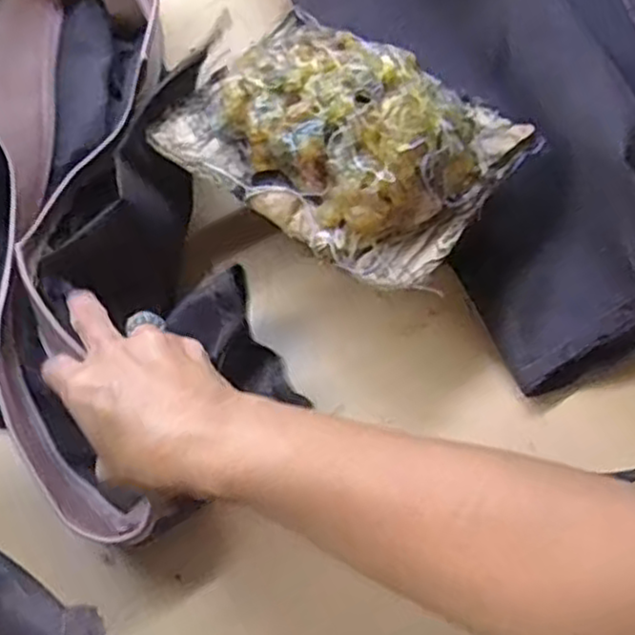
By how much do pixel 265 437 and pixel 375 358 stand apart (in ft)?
0.46

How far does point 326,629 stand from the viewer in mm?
349

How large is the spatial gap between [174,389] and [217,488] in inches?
1.93

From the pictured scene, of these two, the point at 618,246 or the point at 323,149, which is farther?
the point at 618,246

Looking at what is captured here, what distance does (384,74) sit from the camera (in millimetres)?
332

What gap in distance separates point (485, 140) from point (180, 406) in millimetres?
207

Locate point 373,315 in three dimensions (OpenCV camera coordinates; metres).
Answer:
(0.033, -0.001, 0.428)

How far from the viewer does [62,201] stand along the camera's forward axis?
421mm

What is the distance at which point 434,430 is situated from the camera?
393 mm

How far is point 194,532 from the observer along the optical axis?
371mm

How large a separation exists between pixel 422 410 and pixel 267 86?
18.6 centimetres

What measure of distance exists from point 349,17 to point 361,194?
0.513 ft

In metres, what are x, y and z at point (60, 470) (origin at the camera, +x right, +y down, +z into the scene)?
(-0.136, 0.081, 0.374)

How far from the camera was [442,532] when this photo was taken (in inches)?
9.98

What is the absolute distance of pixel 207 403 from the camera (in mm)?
303

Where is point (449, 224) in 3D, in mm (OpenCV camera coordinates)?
(65, -45, 363)

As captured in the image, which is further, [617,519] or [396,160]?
[396,160]

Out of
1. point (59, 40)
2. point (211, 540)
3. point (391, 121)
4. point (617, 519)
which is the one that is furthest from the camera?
point (59, 40)

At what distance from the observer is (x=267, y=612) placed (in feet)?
1.15

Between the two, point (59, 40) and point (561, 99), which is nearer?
point (561, 99)

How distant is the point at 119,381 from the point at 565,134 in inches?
10.15

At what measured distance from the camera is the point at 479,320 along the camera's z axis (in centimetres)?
41.6

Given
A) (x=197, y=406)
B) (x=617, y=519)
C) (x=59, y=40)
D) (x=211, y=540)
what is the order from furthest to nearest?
(x=59, y=40)
(x=211, y=540)
(x=197, y=406)
(x=617, y=519)
